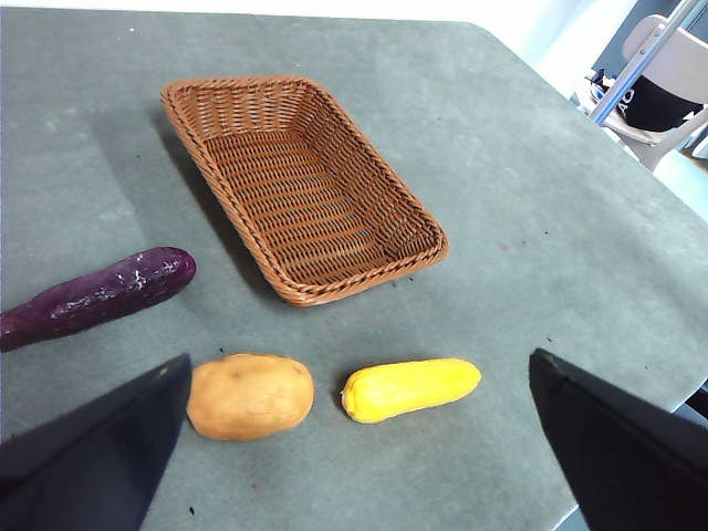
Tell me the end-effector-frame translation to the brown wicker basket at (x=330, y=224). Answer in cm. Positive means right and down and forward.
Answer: -3.5, 7.7, 41.6
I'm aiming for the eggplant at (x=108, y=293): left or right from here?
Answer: left
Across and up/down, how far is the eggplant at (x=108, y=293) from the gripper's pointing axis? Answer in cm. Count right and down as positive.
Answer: -19.0, 8.0
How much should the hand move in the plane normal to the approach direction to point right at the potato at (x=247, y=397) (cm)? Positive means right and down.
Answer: -7.8, 13.1
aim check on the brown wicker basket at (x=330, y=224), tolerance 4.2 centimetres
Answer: No.
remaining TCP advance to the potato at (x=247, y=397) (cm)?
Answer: 17.4
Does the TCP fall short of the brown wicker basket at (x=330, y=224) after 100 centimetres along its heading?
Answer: No.
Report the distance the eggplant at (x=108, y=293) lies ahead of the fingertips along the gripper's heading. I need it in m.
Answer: 0.233
